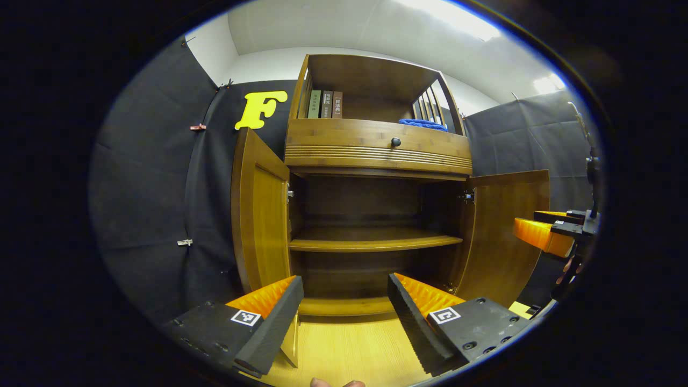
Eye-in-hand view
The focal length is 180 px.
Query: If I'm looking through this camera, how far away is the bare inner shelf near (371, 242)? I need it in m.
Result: 0.481 metres.
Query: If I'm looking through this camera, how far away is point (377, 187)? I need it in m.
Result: 0.806 metres.
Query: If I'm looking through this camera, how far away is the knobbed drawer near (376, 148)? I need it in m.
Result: 0.430 metres.
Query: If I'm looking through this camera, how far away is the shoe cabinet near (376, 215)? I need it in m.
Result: 0.795 metres.
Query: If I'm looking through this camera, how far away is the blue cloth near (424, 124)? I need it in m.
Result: 0.515 metres.
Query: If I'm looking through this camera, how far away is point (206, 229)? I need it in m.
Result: 0.727 metres.
